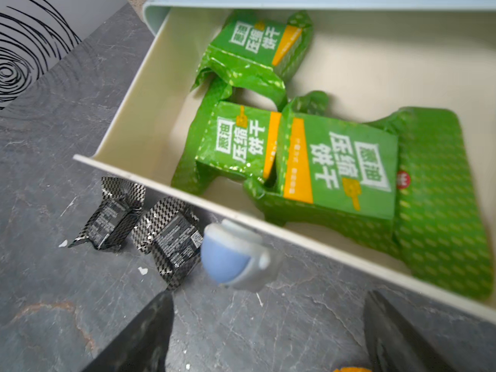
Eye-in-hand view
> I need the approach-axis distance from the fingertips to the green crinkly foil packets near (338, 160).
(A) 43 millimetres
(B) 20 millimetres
B
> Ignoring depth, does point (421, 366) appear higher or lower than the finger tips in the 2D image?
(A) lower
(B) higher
A
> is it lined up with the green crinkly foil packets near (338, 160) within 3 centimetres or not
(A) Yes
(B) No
B
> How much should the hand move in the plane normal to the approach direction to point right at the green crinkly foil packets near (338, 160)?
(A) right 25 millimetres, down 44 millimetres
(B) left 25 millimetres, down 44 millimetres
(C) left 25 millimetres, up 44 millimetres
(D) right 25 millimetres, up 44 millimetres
D
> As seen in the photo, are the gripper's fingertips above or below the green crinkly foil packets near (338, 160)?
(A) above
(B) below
B
